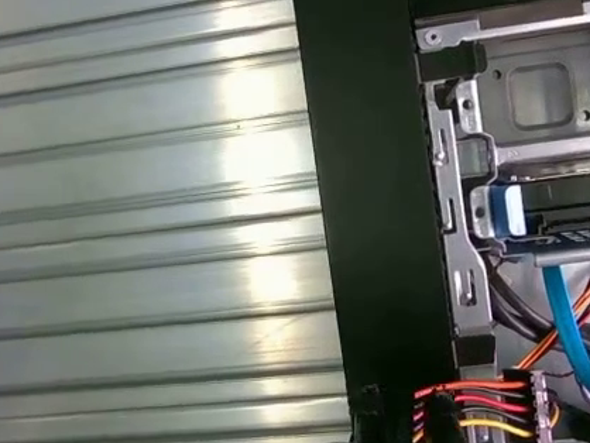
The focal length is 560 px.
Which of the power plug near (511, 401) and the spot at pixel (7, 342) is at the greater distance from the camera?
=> spot at pixel (7, 342)
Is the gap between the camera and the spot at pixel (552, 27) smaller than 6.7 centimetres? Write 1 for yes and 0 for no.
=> 0
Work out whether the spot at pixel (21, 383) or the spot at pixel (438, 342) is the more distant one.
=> spot at pixel (21, 383)
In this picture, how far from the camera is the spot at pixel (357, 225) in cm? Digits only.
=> 17.6
